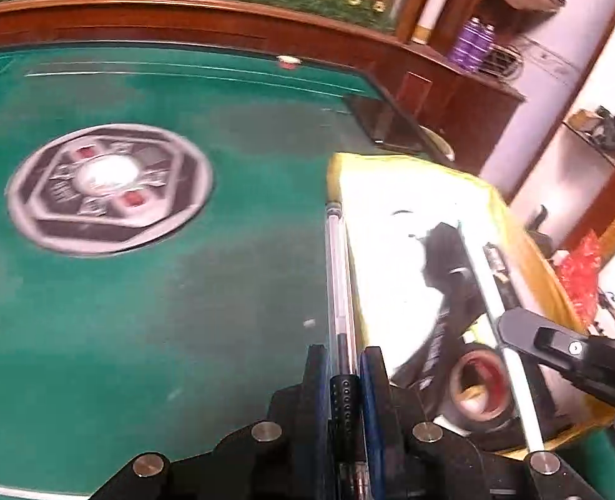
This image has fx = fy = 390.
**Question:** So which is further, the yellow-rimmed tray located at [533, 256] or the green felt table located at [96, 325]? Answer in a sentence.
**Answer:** Between the yellow-rimmed tray located at [533, 256] and the green felt table located at [96, 325], the greater distance from the camera belongs to the yellow-rimmed tray.

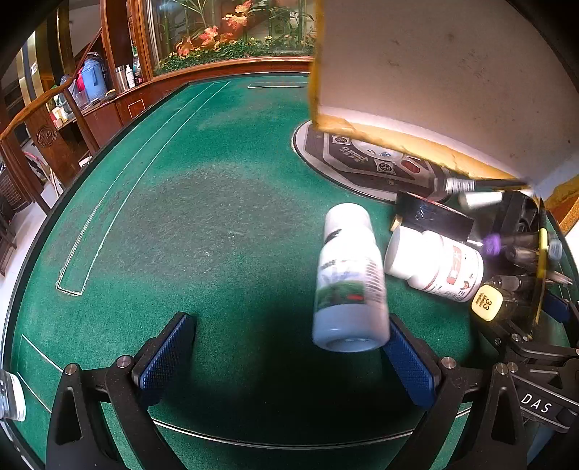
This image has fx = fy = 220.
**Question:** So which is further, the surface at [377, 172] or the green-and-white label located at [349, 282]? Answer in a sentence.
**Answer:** Between the surface at [377, 172] and the green-and-white label located at [349, 282], the greater distance from the camera belongs to the surface at [377, 172].

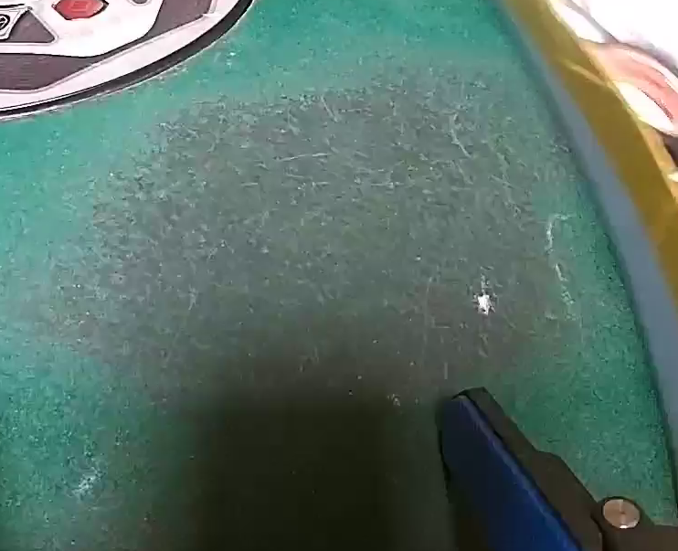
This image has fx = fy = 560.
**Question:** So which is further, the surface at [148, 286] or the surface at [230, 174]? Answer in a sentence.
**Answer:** Between the surface at [148, 286] and the surface at [230, 174], the greater distance from the camera belongs to the surface at [230, 174].

